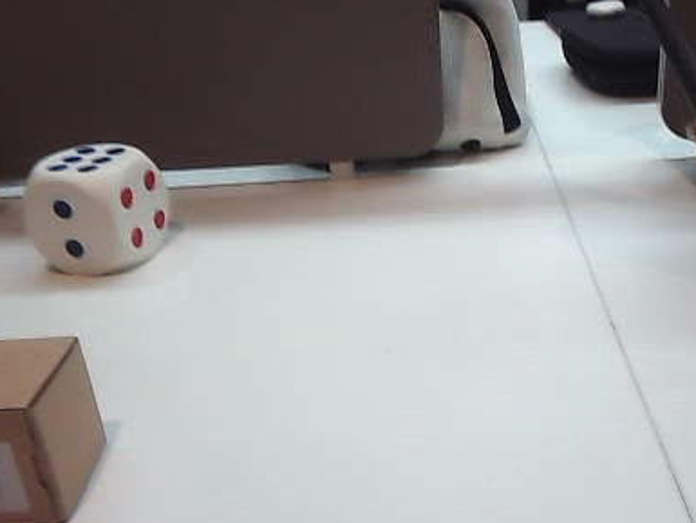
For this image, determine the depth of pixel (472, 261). 62.0 centimeters
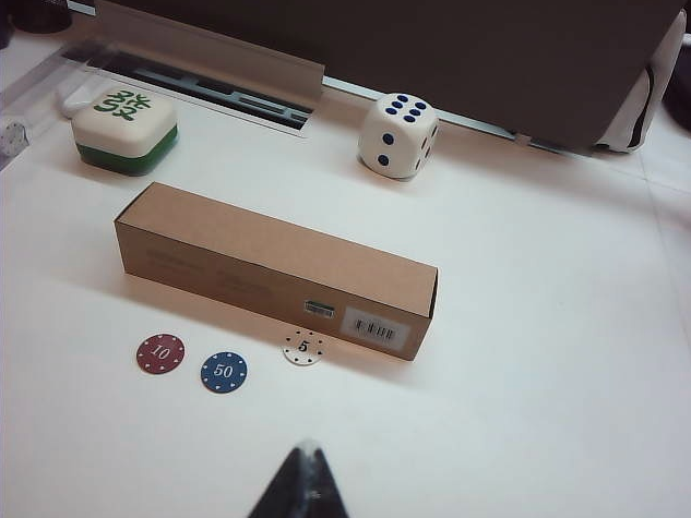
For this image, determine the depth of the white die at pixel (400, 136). 61.7 centimeters
